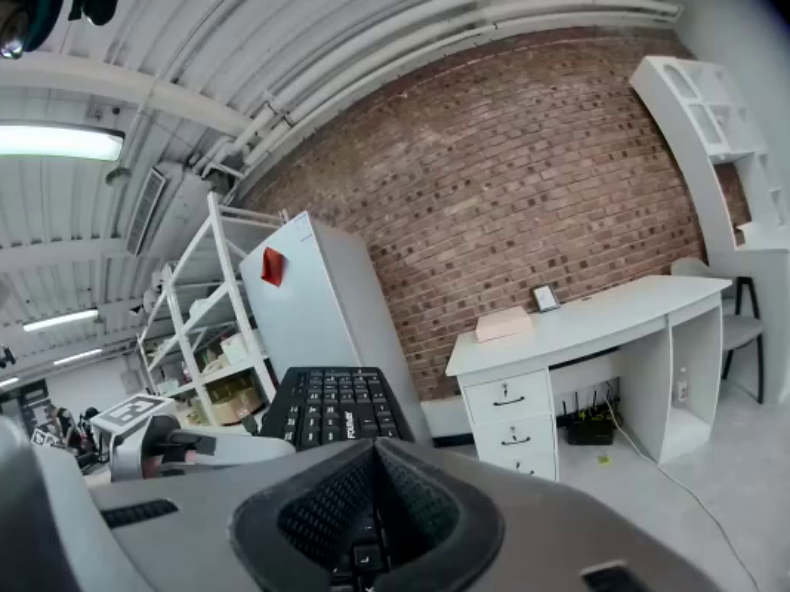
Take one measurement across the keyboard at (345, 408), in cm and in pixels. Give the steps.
Actual size ~ 14.7 cm
Opposite edges: (269, 408), (398, 408)
Apparent size = 398 - 269 = 129 px
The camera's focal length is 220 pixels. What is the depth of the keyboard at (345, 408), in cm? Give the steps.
Distance = focal length * actual size / apparent size = 220 * 14.7 / 129 = 25.1 cm
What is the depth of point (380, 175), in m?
1.288
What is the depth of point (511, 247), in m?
1.086
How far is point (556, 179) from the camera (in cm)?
88.8
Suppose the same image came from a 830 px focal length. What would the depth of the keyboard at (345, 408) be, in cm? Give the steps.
Distance = focal length * actual size / apparent size = 830 * 14.7 / 129 = 94.6 cm
